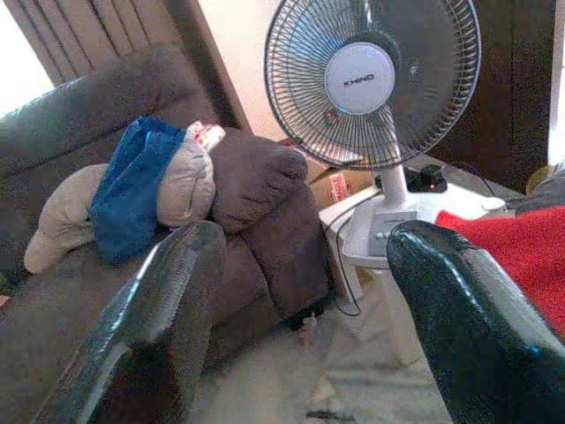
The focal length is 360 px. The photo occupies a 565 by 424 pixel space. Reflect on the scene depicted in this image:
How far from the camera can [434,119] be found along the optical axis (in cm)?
59.2

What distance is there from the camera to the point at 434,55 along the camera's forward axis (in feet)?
1.834

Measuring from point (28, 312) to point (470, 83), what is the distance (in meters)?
1.100

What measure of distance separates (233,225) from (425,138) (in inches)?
19.33

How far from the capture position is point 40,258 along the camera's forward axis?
1.106 meters

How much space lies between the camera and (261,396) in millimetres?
971

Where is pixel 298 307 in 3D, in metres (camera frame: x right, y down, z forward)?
(0.051, 0.290, 1.071)

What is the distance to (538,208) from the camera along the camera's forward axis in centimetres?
46.2

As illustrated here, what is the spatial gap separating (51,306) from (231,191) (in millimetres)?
536

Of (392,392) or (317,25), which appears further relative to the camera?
(392,392)

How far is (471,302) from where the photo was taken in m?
0.065

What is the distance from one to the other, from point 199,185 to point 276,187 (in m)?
0.210

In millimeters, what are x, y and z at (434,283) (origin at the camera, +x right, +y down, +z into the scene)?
(34, 16, 78)

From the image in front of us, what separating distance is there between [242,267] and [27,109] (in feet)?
3.032

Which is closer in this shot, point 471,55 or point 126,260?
point 471,55

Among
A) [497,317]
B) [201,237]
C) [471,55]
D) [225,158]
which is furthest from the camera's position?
[225,158]

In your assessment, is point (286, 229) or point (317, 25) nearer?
point (317, 25)

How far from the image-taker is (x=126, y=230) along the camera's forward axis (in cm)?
90.3

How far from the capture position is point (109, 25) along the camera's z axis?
1.364 meters

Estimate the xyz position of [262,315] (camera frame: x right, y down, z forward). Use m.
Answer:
(-0.056, 0.300, 1.024)

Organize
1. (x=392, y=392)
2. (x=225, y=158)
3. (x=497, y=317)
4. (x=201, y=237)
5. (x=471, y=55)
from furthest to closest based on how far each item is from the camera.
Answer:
1. (x=225, y=158)
2. (x=392, y=392)
3. (x=471, y=55)
4. (x=201, y=237)
5. (x=497, y=317)

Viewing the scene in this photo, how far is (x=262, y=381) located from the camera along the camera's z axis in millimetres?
1011

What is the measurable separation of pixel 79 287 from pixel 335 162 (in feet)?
2.381
